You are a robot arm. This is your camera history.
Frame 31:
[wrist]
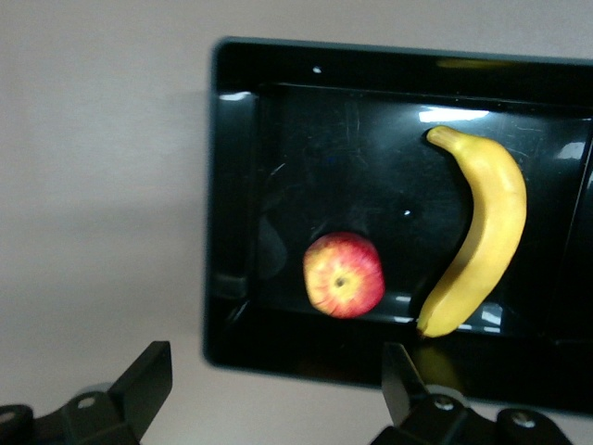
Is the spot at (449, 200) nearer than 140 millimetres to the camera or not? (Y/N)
N.
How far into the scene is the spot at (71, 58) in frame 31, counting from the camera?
343 millimetres.
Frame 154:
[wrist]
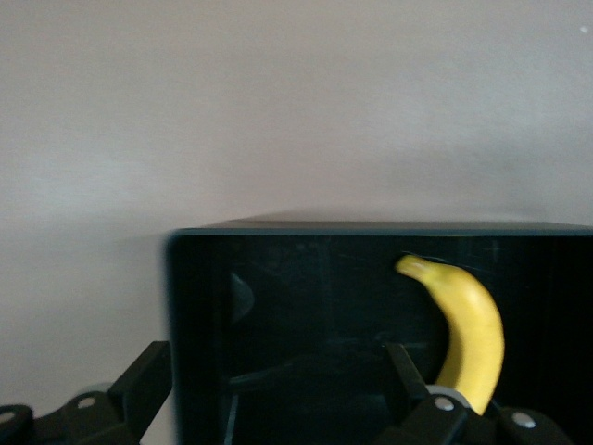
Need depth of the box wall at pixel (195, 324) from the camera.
274 millimetres.
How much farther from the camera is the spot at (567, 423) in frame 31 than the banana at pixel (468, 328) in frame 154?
85 millimetres.
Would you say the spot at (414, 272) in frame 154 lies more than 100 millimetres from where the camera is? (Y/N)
Y.
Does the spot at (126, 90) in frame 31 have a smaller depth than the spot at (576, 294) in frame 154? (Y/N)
N.
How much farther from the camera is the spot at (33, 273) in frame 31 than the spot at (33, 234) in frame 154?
89 millimetres.
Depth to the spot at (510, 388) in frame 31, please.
283 millimetres.
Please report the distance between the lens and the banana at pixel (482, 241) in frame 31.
301 millimetres.
